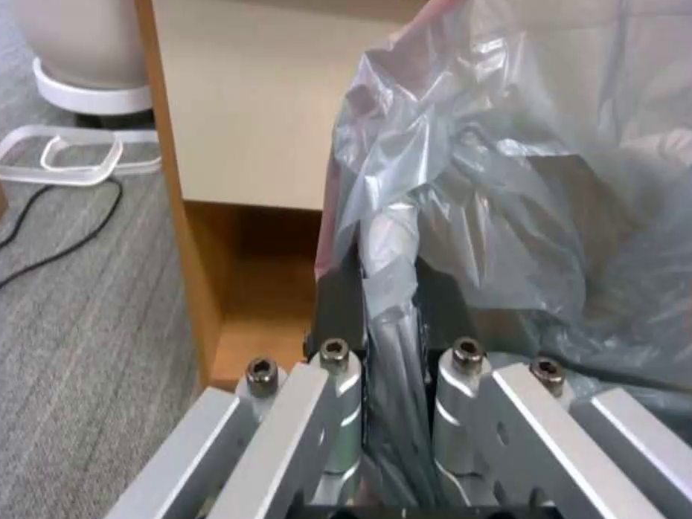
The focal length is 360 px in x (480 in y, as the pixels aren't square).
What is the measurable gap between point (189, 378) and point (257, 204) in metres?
0.31

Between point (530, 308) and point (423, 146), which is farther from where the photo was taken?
point (530, 308)

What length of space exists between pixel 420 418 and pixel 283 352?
425mm

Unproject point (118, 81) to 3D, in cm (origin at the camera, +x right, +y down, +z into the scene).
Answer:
(-53.7, -31.6, 85.5)

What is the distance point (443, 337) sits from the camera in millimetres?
95

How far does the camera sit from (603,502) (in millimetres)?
57

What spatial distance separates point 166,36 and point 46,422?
446mm

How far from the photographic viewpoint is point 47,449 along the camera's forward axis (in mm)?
457

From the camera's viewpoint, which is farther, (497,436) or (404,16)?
(404,16)

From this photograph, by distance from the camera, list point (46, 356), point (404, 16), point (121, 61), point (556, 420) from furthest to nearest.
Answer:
point (121, 61), point (46, 356), point (404, 16), point (556, 420)

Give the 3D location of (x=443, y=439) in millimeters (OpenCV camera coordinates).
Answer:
(25, 35, 93)

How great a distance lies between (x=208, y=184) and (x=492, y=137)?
26.2 cm

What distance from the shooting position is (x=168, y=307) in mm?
618

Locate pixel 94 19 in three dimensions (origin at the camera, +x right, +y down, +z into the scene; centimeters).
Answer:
(-53.8, -38.4, 77.2)

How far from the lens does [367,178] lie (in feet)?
0.39

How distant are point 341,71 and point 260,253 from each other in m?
0.38

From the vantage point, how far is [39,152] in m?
0.82

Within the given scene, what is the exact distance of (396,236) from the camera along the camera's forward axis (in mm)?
113

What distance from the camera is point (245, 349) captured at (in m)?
0.50

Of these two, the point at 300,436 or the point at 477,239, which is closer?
the point at 300,436

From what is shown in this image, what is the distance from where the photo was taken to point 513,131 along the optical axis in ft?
0.43

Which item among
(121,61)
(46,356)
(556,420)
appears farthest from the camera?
(121,61)

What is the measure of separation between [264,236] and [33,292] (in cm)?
38.5
